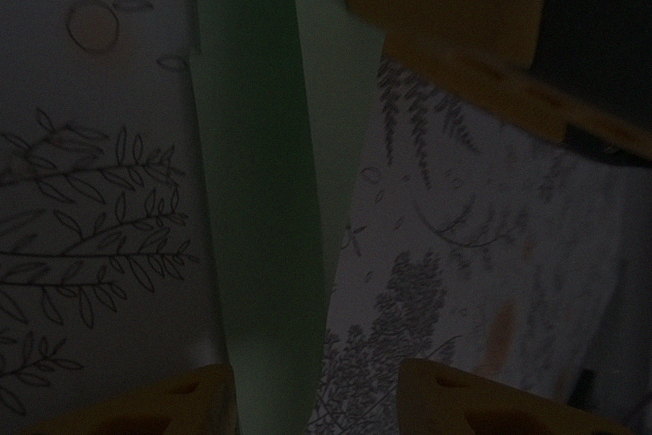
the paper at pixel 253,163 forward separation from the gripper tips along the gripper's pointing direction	1.9 cm.
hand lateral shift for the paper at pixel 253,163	Left: 1.3 cm.
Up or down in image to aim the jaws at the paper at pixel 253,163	Up.
